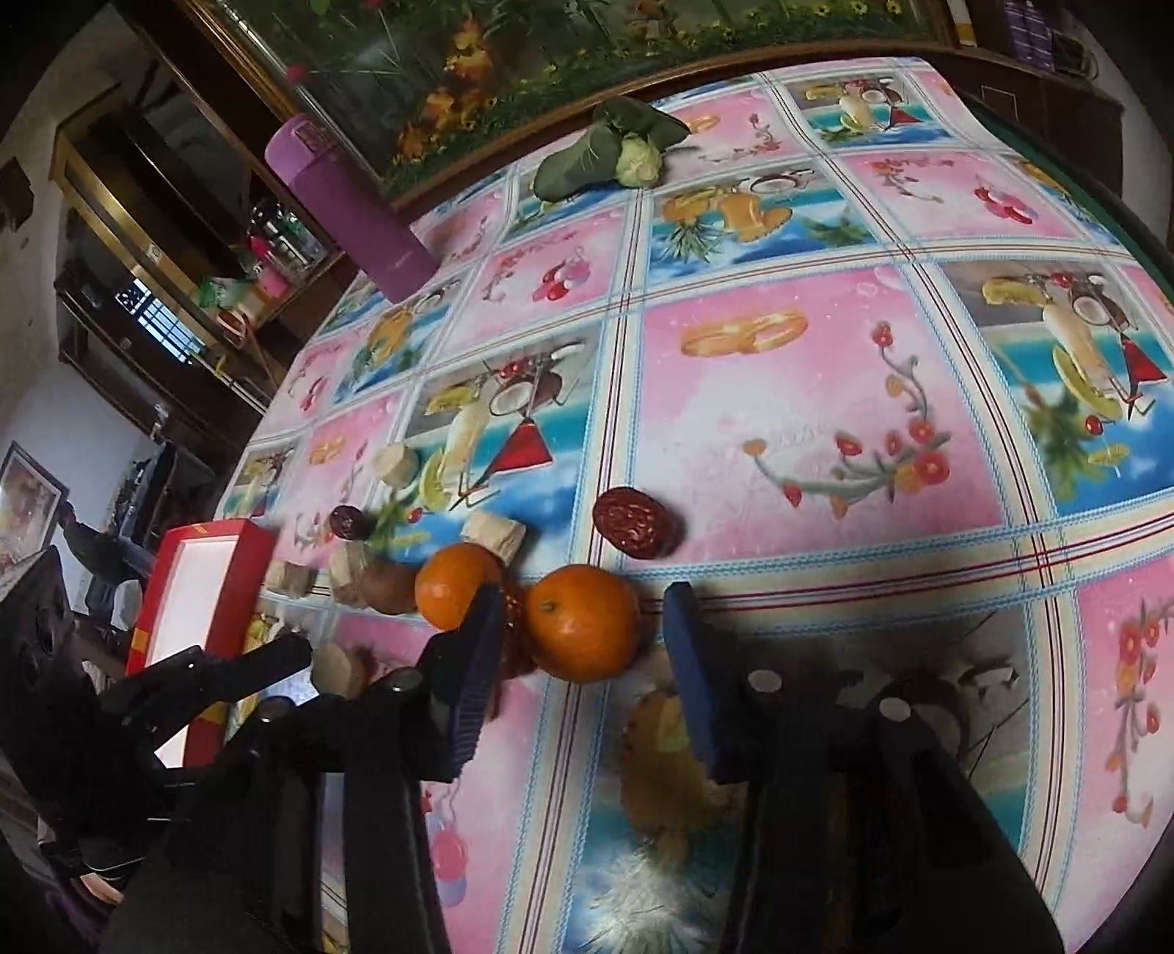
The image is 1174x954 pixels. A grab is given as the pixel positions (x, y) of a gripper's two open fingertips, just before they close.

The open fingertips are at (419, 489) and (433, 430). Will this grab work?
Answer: No

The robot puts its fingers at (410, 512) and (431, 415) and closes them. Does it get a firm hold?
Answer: No

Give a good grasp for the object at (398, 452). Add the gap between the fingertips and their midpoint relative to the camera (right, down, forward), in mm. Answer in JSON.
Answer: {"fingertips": [[377, 501], [425, 436]], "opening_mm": 43, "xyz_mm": [-95, -8, 226]}

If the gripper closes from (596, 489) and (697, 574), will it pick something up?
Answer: Yes

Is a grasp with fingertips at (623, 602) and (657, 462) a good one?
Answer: No

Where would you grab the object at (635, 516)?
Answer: [[557, 553], [729, 504]]

